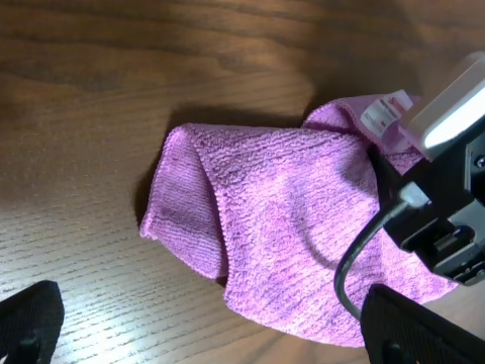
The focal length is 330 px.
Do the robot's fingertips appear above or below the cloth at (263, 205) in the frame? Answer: The robot's fingertips appear below the cloth at (263, 205) in the frame.
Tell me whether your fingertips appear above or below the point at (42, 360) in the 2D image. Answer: In the 2D image, the fingertips are above the point at (42, 360).
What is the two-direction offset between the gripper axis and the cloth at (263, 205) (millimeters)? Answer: Move the gripper 32 mm right and 22 mm down.
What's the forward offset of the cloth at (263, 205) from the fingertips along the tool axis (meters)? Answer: Something like 0.091 m.
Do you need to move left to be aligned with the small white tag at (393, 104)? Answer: No
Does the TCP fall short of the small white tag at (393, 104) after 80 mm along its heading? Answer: Yes
